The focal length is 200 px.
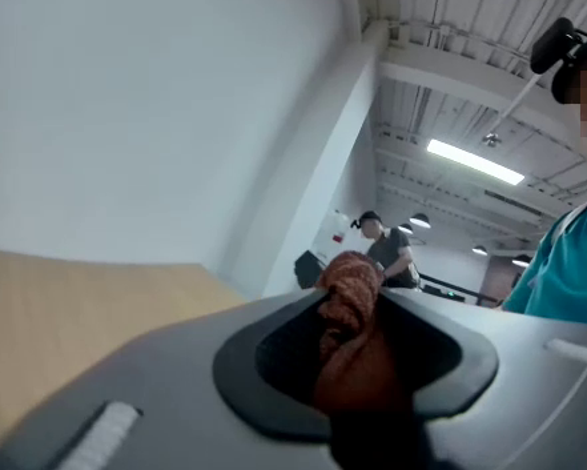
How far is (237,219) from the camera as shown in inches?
43.81

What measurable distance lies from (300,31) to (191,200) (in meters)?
0.974

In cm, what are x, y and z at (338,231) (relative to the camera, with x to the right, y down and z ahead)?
(39.6, -2.9, 176.4)

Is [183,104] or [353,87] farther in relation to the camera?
[353,87]

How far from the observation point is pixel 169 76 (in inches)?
19.14

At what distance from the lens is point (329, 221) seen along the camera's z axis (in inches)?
70.78

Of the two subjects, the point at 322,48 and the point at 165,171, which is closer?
the point at 165,171

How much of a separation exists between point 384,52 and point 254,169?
1452 mm

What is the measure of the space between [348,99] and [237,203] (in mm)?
908

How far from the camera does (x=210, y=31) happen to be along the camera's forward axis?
46.9cm

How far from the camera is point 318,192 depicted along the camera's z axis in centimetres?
127.5

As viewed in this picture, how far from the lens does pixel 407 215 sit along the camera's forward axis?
399.1cm

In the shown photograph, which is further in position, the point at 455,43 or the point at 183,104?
the point at 455,43

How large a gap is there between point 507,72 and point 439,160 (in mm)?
1831

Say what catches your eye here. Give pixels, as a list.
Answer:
- cloth (350, 326)

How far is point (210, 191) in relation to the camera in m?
0.879

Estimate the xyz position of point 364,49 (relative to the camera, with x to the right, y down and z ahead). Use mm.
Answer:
(437, -1303, 987)

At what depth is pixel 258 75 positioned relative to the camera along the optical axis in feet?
2.393
